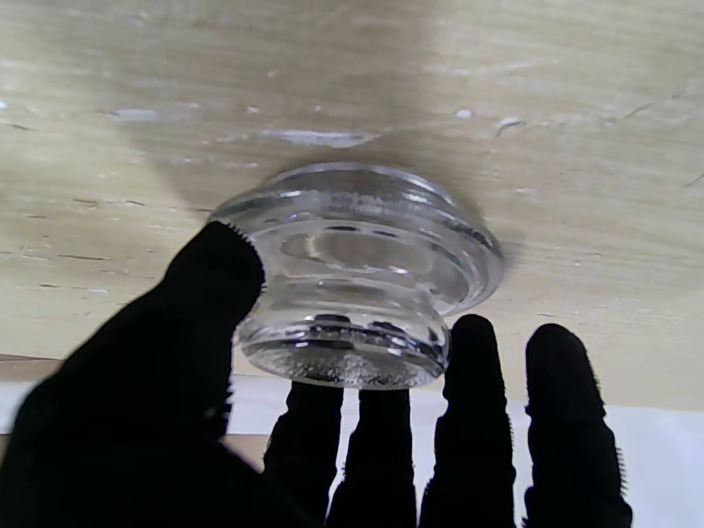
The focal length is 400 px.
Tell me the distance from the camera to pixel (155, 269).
It's about 19.4 centimetres away.
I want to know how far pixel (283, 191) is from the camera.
About 10.7 centimetres.
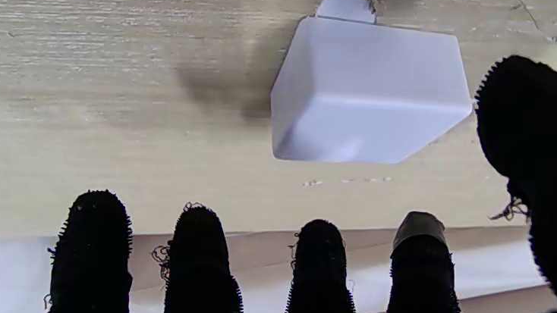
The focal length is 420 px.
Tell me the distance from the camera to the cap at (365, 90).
It's about 12.4 centimetres away.
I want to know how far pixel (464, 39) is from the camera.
About 14.1 centimetres.
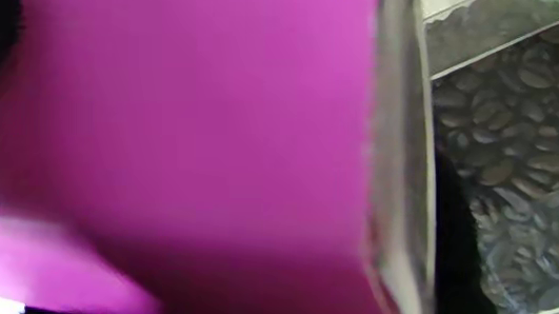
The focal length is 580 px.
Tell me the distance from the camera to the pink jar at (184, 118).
It's about 8.0 centimetres away.
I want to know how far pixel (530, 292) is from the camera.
About 21.5 centimetres.
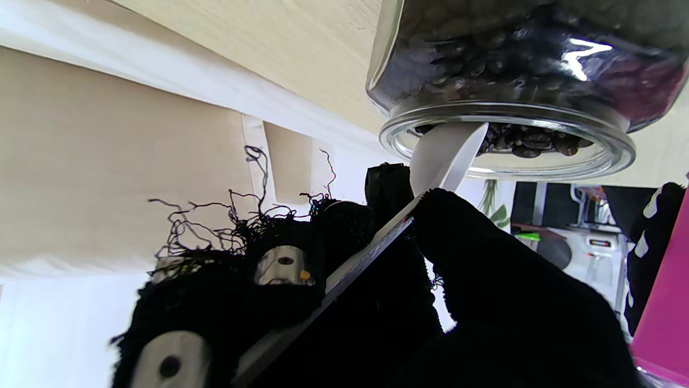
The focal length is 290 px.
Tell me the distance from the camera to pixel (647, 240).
It's about 13.5 centimetres away.
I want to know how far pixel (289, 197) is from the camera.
About 46.3 centimetres.
